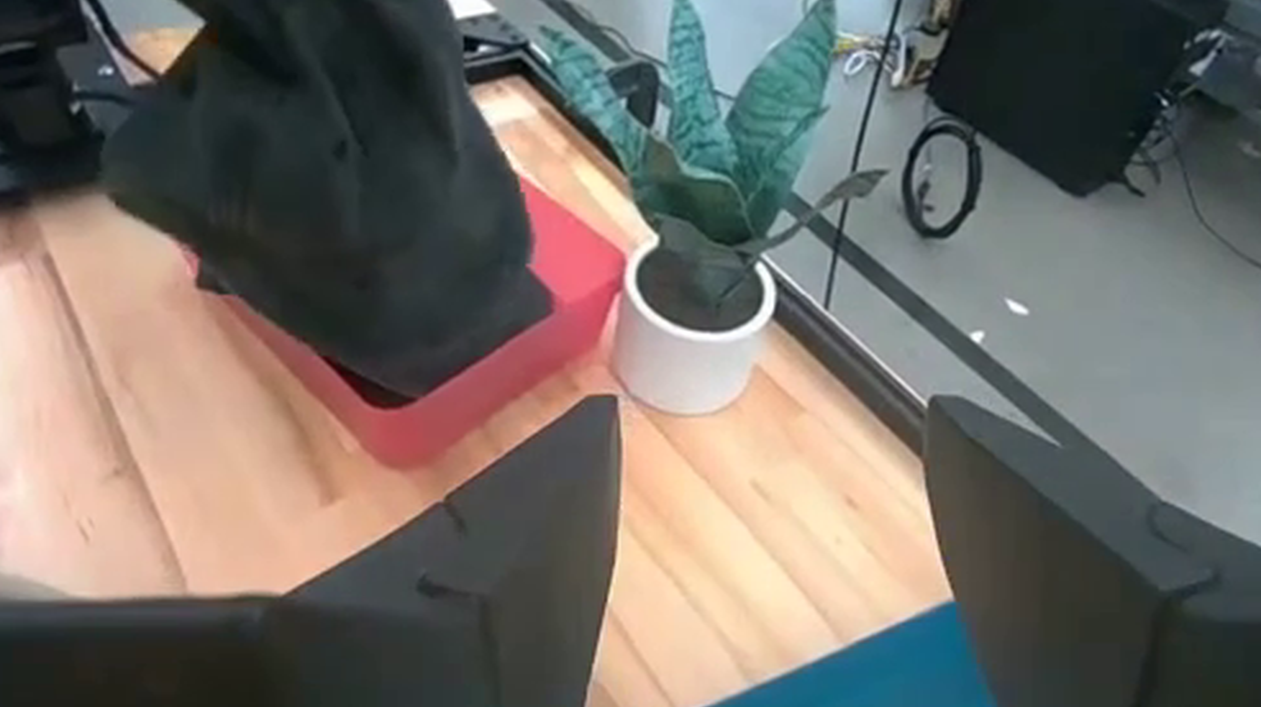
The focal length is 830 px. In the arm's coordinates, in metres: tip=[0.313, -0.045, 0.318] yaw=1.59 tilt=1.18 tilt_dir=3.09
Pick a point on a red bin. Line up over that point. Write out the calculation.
Red bin: at (444, 388)
Going straight down, the gripper lands: below the image
Offset right in the image ≈ -0.107 m
Offset up in the image ≈ 0.216 m
Image right, in the arm's axes = (cos(yaw), sin(yaw)) = (cos(1.59), sin(1.59)) = (-0.019, 1.000)
Image up, in the arm's axes = (-sin(yaw), cos(yaw)) = (-1.000, -0.019)
Move = offset right × image right + offset up × image up = -0.107 × (-0.019, 1.000) + 0.216 × (-1.000, -0.019) = (-0.214, -0.111) m
New position = tip + move = (0.313, -0.045) + (-0.214, -0.111) = (0.099, -0.156) m
Length of the move = √((-0.214)² + (-0.111)²) = 0.241 m
Lined up already (within 0.02 m)? 0.241 ≥ 0.02, so no
